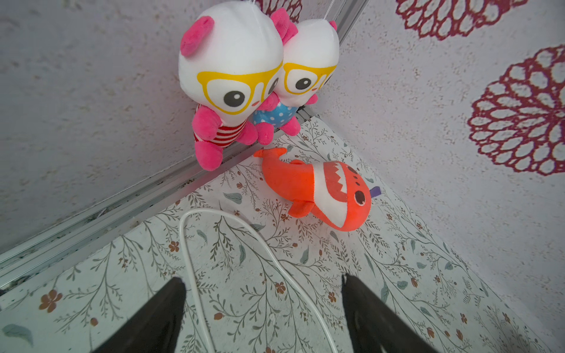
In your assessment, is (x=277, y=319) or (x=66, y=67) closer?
(x=66, y=67)

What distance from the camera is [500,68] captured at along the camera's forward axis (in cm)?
32.0

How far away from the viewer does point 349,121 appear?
1.664 feet

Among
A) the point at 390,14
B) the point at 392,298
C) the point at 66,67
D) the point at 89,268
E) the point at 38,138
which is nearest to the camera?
the point at 66,67

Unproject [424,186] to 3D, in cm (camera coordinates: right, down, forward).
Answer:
(37.2, 2.7, 46.9)

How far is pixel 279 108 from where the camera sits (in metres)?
0.326

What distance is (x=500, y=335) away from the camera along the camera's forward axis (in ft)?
1.267

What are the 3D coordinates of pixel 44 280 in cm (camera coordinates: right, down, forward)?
(-23.5, 10.4, 20.6)

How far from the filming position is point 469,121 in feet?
1.213

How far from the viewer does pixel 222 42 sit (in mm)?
171

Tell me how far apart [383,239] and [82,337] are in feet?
1.530

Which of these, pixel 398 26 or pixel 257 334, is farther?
pixel 398 26

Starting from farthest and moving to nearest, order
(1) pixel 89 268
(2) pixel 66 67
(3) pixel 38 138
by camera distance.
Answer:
(1) pixel 89 268
(3) pixel 38 138
(2) pixel 66 67

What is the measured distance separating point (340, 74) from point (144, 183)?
470 mm

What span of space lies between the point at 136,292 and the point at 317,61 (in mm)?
340

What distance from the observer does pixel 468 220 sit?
1.456ft

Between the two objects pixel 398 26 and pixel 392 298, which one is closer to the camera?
pixel 392 298

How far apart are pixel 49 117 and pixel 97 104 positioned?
0.038 meters

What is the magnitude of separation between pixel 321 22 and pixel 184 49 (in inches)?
7.15

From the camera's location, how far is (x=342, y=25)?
41.3 centimetres

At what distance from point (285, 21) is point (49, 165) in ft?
0.967

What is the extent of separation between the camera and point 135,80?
0.694ft

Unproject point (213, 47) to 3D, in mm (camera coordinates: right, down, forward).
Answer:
(-47, -104, 171)
